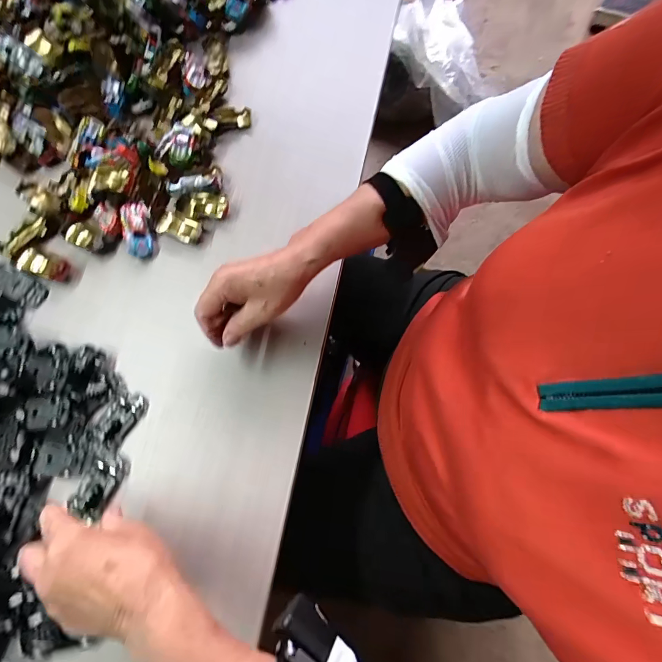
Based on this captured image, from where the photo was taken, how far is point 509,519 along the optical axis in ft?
0.716

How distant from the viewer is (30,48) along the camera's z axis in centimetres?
50.7

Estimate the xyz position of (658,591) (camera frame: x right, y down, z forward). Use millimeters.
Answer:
(138, 110, 165)

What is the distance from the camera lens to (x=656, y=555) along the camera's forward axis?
0.551ft

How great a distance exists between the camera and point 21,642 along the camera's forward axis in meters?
0.329

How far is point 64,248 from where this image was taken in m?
0.457

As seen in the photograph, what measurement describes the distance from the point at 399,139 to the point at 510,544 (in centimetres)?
176.8

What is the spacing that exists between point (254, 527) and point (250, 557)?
0.080 ft

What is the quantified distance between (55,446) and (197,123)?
0.413 m

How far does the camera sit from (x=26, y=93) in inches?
19.87

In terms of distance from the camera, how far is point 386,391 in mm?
456

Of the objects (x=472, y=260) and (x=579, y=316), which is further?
(x=472, y=260)

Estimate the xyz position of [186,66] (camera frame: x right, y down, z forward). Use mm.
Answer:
(-199, -365, 541)

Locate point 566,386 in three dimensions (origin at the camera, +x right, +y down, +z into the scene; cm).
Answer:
(13.2, 3.1, 21.8)

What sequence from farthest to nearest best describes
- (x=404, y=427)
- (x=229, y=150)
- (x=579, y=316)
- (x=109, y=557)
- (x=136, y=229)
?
(x=229, y=150) > (x=136, y=229) > (x=404, y=427) > (x=109, y=557) > (x=579, y=316)

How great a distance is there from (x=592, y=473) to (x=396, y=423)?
22.1 centimetres

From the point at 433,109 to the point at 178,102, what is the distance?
1258 mm

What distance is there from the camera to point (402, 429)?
0.389 meters

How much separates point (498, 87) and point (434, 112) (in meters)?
0.397

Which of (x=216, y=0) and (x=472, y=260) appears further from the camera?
(x=472, y=260)

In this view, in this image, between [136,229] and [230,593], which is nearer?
[230,593]

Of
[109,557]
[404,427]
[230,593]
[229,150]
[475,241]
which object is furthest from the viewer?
[475,241]

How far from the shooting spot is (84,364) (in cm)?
39.8
